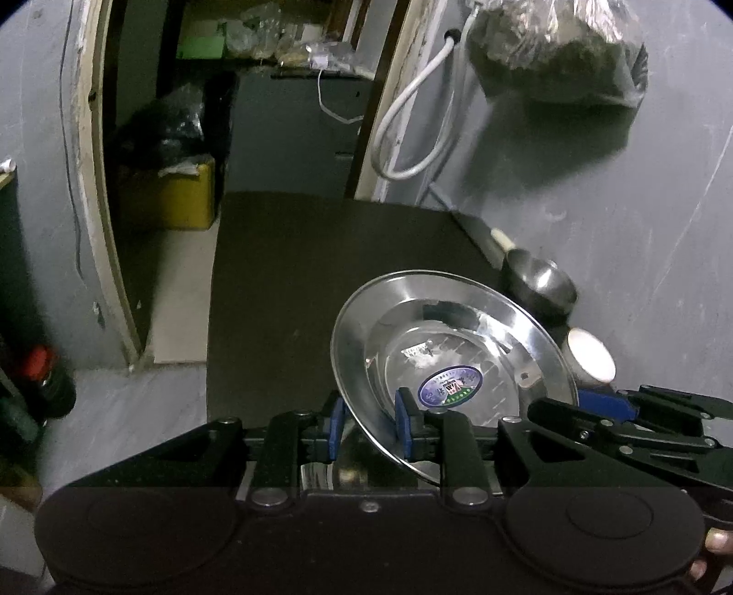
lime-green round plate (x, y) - not in this picture
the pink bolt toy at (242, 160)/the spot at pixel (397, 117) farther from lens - not in frame
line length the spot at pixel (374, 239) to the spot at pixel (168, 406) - 89 cm
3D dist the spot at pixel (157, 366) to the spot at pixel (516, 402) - 118 cm
